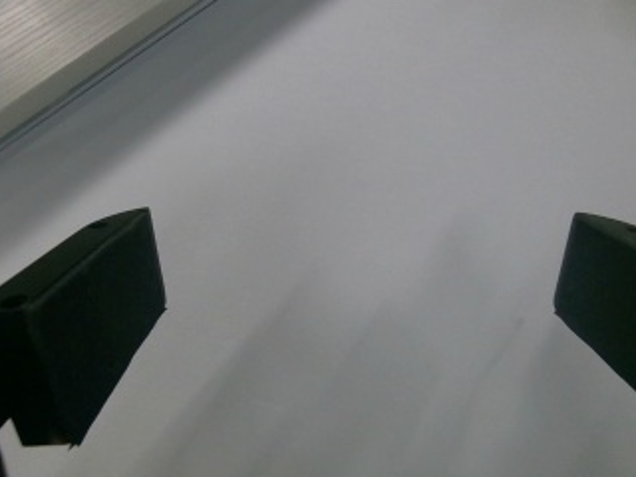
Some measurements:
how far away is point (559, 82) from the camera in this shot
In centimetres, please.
About 17.3 cm

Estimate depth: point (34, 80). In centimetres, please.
About 17.5 cm

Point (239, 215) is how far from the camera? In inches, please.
About 6.1 in

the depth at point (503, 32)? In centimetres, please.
About 18.9 cm

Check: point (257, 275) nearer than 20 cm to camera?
Yes

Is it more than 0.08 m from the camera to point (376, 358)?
Yes

